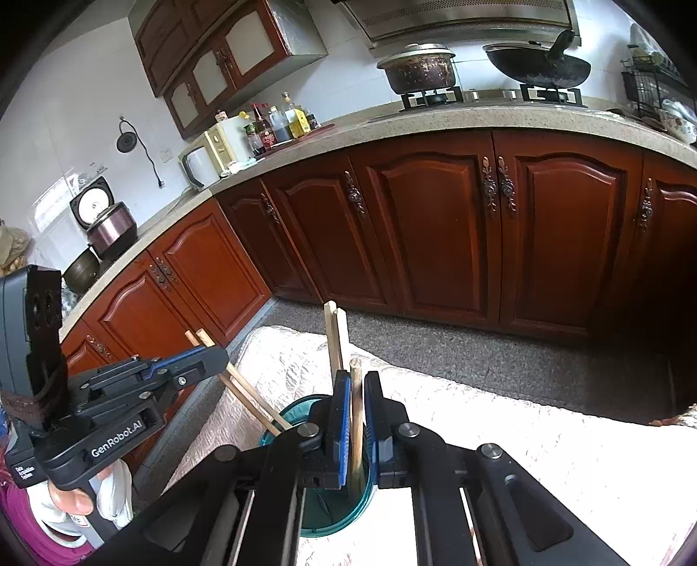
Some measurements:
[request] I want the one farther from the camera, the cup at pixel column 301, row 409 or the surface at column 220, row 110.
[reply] The surface at column 220, row 110, it's more distant.
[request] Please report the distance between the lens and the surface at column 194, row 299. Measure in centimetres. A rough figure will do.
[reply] Looks like 109 cm.
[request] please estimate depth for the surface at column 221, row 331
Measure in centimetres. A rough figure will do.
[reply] Approximately 124 cm.
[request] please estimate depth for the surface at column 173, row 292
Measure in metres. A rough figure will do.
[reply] It's roughly 0.99 m from the lens.
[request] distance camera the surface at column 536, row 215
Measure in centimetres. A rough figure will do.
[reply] Its depth is about 51 cm.
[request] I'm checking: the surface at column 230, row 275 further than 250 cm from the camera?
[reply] No
